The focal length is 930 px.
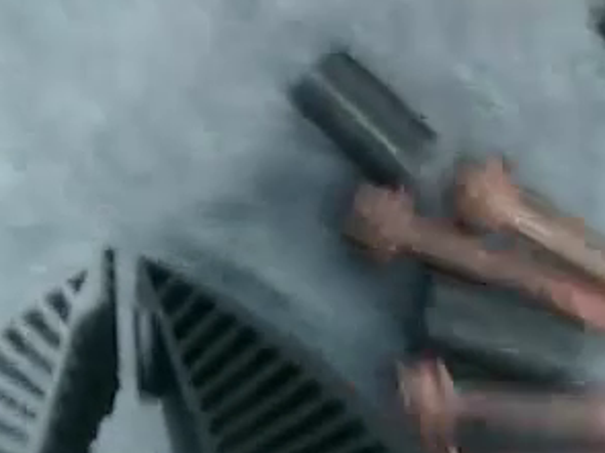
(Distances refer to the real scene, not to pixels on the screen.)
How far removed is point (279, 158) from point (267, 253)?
0.020 m

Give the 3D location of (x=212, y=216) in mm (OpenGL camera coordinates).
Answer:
(-19, 2, -198)

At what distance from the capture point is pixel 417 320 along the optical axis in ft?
0.651

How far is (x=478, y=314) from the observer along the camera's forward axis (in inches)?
7.29

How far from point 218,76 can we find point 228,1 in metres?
0.018

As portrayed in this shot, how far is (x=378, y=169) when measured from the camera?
0.191 m

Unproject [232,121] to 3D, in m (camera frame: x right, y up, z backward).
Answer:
(-0.015, 0.023, -0.200)

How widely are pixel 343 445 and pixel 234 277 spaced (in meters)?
0.100

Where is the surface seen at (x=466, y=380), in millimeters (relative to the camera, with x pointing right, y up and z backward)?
(32, -30, -190)

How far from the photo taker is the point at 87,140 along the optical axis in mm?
196

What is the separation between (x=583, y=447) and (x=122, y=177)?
107 mm

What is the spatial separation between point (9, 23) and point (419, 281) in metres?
0.105

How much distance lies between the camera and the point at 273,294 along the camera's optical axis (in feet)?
0.651

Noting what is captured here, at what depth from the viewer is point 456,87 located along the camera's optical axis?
0.679ft

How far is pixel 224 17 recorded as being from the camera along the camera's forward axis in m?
0.203

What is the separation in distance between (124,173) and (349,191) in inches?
1.92

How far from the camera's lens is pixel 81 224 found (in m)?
0.194

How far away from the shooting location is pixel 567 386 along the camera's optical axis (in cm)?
19.3
